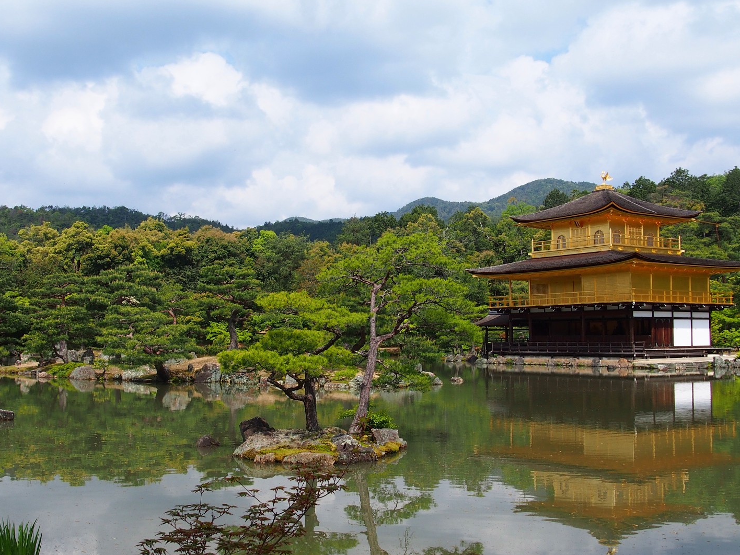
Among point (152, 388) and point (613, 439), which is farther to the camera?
point (152, 388)

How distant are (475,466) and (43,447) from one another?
759 centimetres

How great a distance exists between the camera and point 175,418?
53.0 ft

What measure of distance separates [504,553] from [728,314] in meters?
30.4

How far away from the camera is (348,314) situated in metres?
12.6

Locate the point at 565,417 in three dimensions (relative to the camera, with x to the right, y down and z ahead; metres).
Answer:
(4.19, 3.02, 15.45)

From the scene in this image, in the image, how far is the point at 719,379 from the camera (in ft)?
81.3

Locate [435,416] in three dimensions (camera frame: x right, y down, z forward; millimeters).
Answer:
(1449, 3098, 16020)

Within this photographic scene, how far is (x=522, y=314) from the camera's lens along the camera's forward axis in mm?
33679

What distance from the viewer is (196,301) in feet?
90.2

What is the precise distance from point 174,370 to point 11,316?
10273 millimetres

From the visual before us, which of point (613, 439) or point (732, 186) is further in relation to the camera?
point (732, 186)

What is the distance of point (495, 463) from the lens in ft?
35.3

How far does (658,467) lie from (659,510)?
236 cm

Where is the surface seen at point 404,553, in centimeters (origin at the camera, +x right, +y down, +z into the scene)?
(33, 261, 676)

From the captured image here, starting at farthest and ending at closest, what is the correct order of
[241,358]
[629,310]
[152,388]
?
[629,310], [152,388], [241,358]

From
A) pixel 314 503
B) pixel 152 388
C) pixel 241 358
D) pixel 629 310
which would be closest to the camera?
pixel 314 503

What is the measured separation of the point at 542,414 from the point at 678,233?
3038 cm

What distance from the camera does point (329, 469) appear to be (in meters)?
10.3

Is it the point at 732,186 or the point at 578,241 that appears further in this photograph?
the point at 732,186

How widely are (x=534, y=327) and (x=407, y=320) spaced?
21656 millimetres

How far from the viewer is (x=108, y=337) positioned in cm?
2428

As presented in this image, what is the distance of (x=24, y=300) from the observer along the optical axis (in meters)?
32.6
